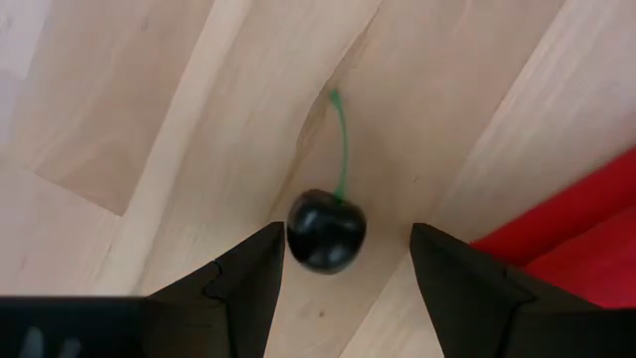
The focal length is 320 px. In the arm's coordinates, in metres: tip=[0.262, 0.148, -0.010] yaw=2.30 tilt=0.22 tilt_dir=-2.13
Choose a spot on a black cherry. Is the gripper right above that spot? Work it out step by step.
Black cherry: pixel (326, 232)
Going straight down, the gripper lands at: (350, 238)
Offset right in the image ≈ -0.007 m
Offset up in the image ≈ 0.005 m
Image right, in the arm's axes = (cos(yaw), sin(yaw)) = (cos(2.30), sin(2.30)) = (-0.666, 0.746)
Image up, in the arm's axes = (-sin(yaw), cos(yaw)) = (-0.746, -0.666)
Move = offset right * image right + offset up * image up = -0.007 * (-0.666, 0.746) + 0.005 * (-0.746, -0.666) = (0.001, -0.009) m
New position = tip + move = (0.262, 0.148) + (0.001, -0.009) = (0.263, 0.139) m
Distance to move = sqrt(0.001^2 + (-0.009)^2) = 0.009 m
Lined up (within 0.02 m)? 0.009 < 0.02, so yes
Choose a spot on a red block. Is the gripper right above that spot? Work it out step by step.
Red block: pixel (585, 229)
Going straight down, the gripper lands at: (350, 238)
Offset right in the image ≈ 0.066 m
Offset up in the image ≈ 0.008 m
Image right, in the arm's axes = (cos(yaw), sin(yaw)) = (cos(2.30), sin(2.30)) = (-0.666, 0.746)
Image up, in the arm's axes = (-sin(yaw), cos(yaw)) = (-0.746, -0.666)
Move = offset right * image right + offset up * image up = 0.066 * (-0.666, 0.746) + 0.008 * (-0.746, -0.666) = (-0.050, 0.044) m
New position = tip + move = (0.262, 0.148) + (-0.050, 0.044) = (0.212, 0.192) m
Distance to move = sqrt((-0.050)^2 + 0.044^2) = 0.067 m
Lined up (within 0.02 m)? 0.067 >= 0.02, so no
